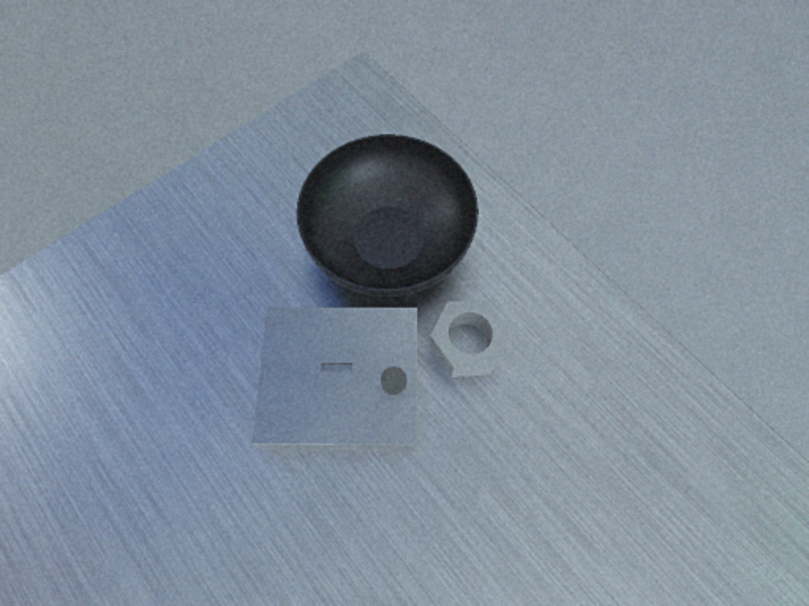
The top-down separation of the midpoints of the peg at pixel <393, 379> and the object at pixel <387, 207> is 4 inches.
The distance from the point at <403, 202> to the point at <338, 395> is 5 inches.
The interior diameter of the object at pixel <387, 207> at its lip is 4 inches.
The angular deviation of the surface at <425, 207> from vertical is 61°.
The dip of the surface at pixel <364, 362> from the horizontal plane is 0°.
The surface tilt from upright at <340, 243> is 60°.
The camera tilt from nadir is 22°.
